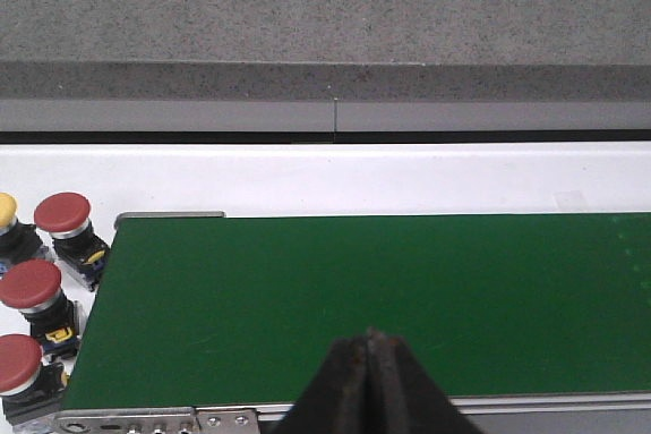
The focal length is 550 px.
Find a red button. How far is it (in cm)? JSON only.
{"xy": [61, 212], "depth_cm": 40.2}
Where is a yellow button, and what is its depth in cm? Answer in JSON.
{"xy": [8, 206], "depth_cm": 40.4}
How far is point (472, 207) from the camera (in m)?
0.527
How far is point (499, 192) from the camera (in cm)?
54.2
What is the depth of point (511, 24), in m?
0.556
